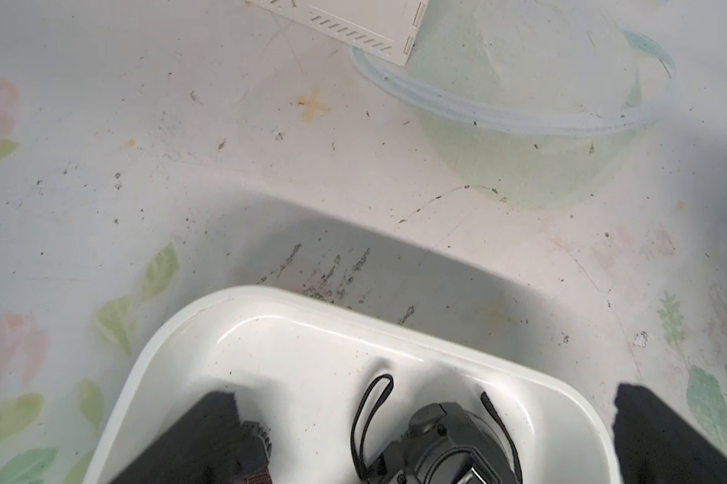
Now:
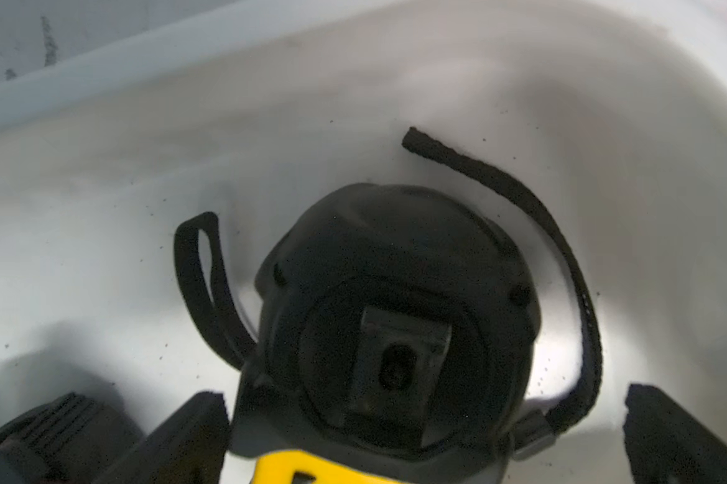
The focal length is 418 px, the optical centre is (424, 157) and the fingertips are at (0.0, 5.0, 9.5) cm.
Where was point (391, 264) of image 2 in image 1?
[483, 452]
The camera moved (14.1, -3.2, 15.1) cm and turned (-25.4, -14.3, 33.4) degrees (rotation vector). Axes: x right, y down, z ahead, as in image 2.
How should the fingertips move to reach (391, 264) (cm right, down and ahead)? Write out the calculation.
Same point in image 1: (483, 452)
Lens distortion: small
Corrected for the turn = (483, 452) rotated by (25.4, 14.3, -33.4) degrees = (670, 153)
Shift in x = 670 - 391 = 279 px
Pixels from centre = 670 - 424 = 246 px
Depth = (focal length · move right - pixels from centre · move ahead) / shift = (418 · 14.1 - 246 · 15.1) / 279 = (5893.8 - 3714.6) / 279 = 2179.2 / 279 = 7.8 cm
Right of the camera = (x - centre x) · depth / focal length = (391 - 424) · 7.8 / 418 = -0.6 cm
Down from the camera = (y - centre y) · depth / focal length = (264 - 157) · 7.8 / 418 = 2.0 cm
From the fingertips = (right, down, depth) - fingertips = (-0.6, 2.0, 7.8) - (0.0, 5.0, 9.5) = (-0.6, -3.0, -1.7) cm
Between the fingers? no
